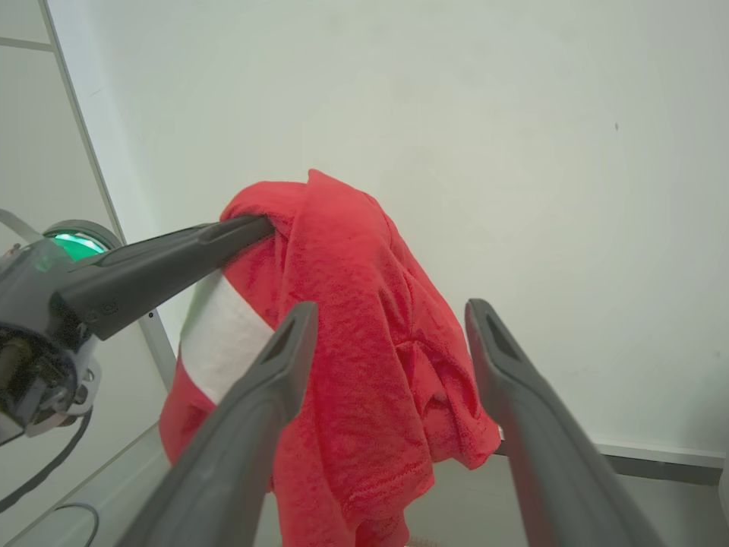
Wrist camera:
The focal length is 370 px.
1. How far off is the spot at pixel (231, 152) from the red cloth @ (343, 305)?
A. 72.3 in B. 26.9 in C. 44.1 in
B
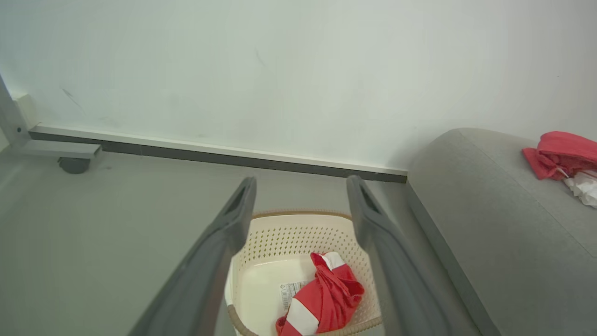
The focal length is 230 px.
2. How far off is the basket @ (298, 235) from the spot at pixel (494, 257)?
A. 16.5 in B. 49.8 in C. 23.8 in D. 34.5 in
A
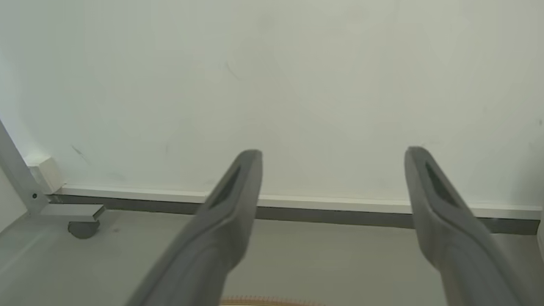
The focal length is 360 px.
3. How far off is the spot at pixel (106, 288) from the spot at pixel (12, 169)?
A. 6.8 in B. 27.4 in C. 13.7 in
C
